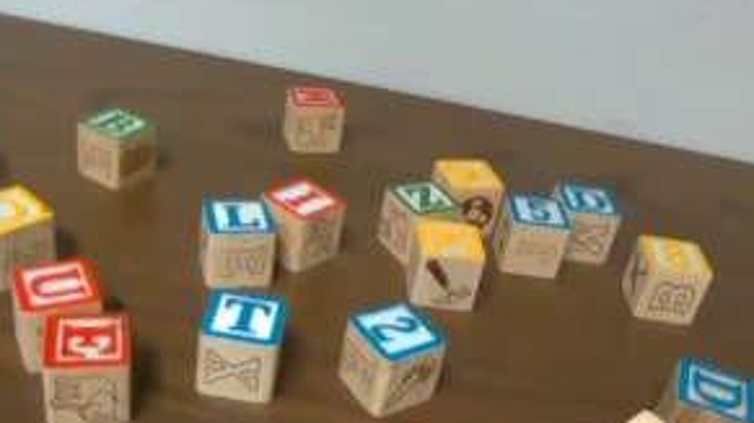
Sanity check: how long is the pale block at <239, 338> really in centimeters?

~4.1 centimeters

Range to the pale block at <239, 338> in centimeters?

~31.0 centimeters

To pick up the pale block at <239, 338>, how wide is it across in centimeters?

~2.9 centimeters

